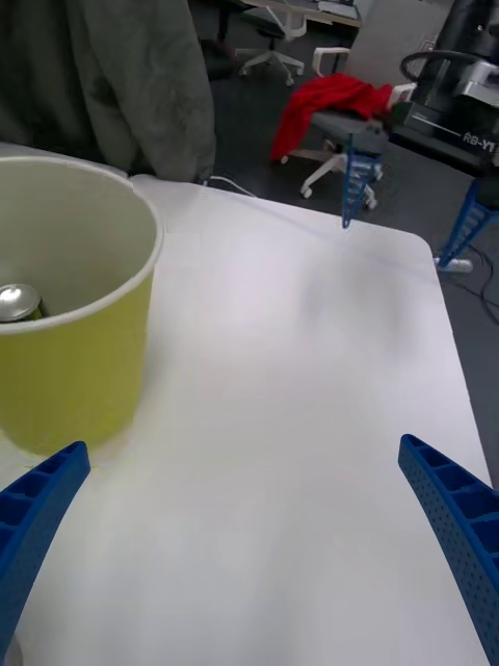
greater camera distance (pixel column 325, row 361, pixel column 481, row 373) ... Pixel column 481, row 373.
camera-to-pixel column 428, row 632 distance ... 36.9 cm.
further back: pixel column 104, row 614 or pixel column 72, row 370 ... Pixel column 104, row 614.
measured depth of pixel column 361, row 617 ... 36.8 cm.
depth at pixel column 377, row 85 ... 220.1 cm.
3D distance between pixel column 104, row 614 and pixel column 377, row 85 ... 258.3 cm.
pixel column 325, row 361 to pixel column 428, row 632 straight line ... 30.9 cm.
